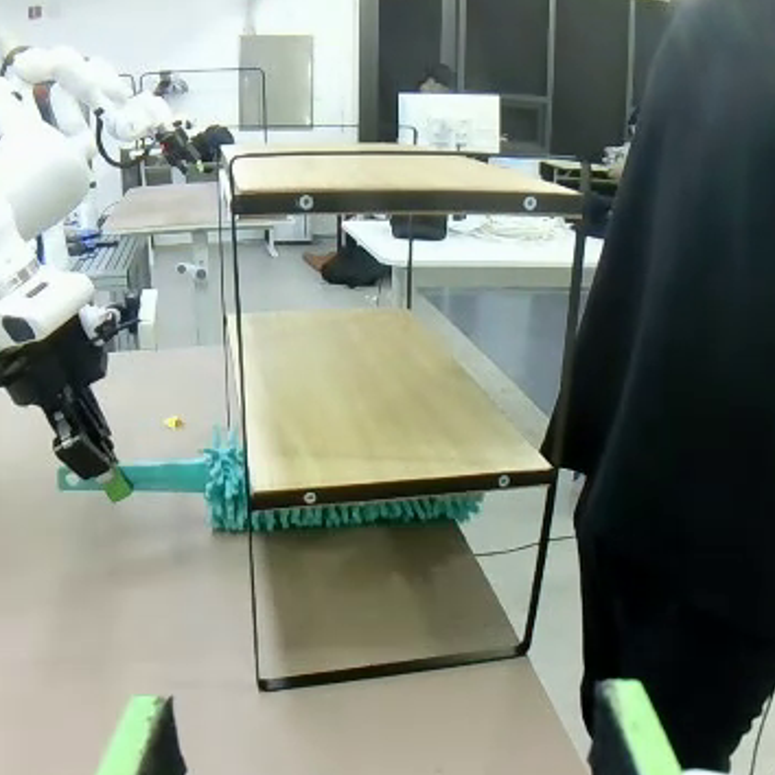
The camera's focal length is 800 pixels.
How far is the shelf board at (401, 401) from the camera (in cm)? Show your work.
Physical span ~ 18.6 cm
Endpoints: (246, 412), (487, 396)
Span in pixels = sqrt((487 - 246)**2 + (412 - 396)**2) = 242 px
Depth = focal length * physical span / span in pixels = 800 * 18.6 / 242 = 61.5 cm
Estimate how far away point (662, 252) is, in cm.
59.8
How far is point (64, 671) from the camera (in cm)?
57.6
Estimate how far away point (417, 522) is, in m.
0.734
